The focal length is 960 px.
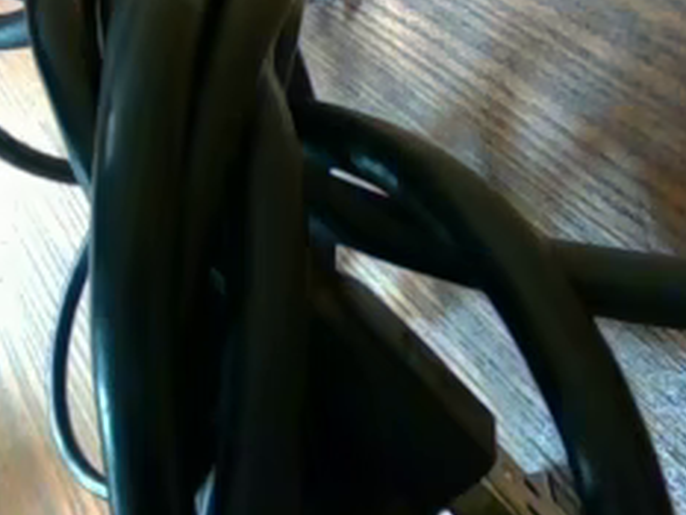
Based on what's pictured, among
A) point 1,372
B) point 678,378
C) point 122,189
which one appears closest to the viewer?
point 122,189

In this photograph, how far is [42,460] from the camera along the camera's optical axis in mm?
356

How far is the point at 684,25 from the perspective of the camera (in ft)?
0.405

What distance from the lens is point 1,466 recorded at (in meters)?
0.414

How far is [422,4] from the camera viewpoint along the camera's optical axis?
0.160m

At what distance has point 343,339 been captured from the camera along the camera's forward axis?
92mm

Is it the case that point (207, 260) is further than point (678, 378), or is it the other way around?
point (678, 378)

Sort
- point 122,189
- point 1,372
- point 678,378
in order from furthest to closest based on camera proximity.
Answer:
point 1,372, point 678,378, point 122,189

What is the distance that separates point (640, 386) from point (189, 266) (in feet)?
0.260

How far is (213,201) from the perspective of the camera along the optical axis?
77 millimetres

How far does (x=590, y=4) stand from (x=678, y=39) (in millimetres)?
15

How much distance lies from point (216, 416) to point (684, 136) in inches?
2.99

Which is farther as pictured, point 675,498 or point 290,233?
point 675,498

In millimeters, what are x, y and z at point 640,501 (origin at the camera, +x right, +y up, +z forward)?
(25, -21, 85)

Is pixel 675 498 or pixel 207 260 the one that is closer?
pixel 207 260

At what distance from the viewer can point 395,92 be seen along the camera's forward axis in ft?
0.550

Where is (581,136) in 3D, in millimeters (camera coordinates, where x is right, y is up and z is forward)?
(32, 17, 138)

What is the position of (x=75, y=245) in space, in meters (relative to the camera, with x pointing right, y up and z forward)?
(-0.088, 0.004, 0.306)

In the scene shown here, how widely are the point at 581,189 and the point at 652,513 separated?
62 millimetres

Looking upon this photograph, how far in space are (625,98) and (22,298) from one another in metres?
0.281

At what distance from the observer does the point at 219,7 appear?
81 mm

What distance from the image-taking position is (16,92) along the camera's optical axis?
0.338 meters

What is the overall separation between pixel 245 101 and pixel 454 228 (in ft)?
0.089
